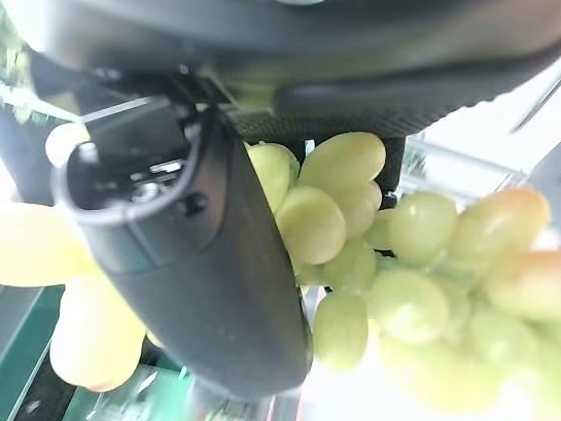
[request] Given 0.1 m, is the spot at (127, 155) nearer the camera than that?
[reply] yes
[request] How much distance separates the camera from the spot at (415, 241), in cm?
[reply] Its depth is about 10.0 cm.
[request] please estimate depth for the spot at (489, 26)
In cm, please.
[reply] The spot at (489, 26) sits about 4.4 cm away.
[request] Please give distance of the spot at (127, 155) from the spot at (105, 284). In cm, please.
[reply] roughly 4.2 cm
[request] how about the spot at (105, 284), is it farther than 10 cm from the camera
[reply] no
